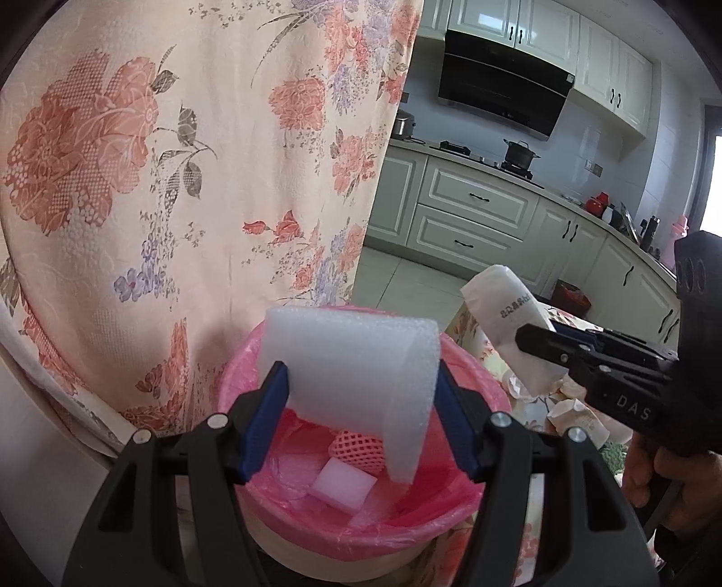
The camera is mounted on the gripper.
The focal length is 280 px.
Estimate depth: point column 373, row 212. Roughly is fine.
1.8 m.
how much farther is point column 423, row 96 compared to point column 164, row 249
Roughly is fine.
1.6 m.
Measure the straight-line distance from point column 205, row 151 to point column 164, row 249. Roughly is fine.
0.1 m.
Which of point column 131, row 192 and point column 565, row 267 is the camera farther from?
Point column 565, row 267.
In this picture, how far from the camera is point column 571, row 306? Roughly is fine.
1.4 m.
